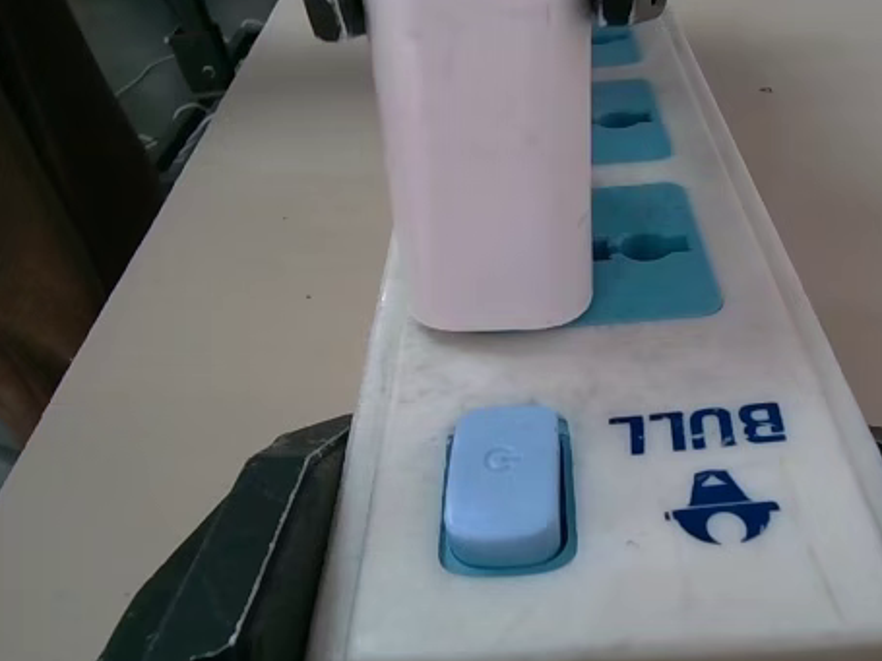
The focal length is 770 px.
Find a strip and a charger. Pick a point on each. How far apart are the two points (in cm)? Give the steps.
Strip: at (702, 487), depth ≈ 7.4 cm
Charger: at (483, 119), depth ≈ 7.4 cm
Offset across the image ≈ 4.1 cm
Depth offset = 7.4 - 7.4 = 0.0 cm
Straight-line distance = √(offset across the image² + depth offset²) = √(4.1² + 0.0²) = 4.1 cm
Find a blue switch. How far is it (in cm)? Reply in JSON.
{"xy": [503, 487], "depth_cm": 7.1}
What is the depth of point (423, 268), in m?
0.085
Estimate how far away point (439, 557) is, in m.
0.070
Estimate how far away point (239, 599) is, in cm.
6.2
